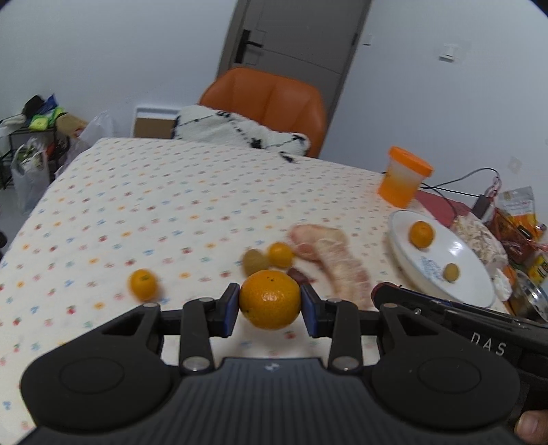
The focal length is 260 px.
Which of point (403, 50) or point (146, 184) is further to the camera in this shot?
point (403, 50)

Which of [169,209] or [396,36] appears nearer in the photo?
[169,209]

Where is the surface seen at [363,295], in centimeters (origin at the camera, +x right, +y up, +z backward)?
(8.6, -6.2, -22.3)

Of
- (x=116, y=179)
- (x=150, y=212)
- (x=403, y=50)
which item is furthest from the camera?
(x=403, y=50)

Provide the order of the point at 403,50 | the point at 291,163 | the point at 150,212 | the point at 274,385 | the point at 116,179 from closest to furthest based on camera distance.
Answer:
the point at 274,385
the point at 150,212
the point at 116,179
the point at 291,163
the point at 403,50

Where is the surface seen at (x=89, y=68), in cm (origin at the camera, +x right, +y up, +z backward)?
(-114.1, 100.4, -104.5)

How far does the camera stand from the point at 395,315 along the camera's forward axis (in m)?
0.087

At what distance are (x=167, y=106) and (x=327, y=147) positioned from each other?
1.156 m

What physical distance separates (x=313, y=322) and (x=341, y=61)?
188.9 centimetres

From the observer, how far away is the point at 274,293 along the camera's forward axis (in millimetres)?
133

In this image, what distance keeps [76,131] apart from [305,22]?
1.596 m

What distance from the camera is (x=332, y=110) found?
1694 mm

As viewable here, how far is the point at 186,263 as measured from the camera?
0.224 meters

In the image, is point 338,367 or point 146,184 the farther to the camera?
point 146,184

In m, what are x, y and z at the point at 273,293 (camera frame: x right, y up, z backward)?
(0.001, -0.034, -0.133)

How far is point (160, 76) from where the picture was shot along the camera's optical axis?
4.134 ft

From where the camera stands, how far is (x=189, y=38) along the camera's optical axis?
1.163 metres

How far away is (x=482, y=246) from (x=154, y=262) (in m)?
0.530

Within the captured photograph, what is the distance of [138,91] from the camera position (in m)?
1.269

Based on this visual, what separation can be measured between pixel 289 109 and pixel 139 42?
1117 millimetres

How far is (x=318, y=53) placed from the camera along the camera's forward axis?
139.8 centimetres

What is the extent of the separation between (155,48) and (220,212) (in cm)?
149.9

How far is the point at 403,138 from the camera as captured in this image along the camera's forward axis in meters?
1.121
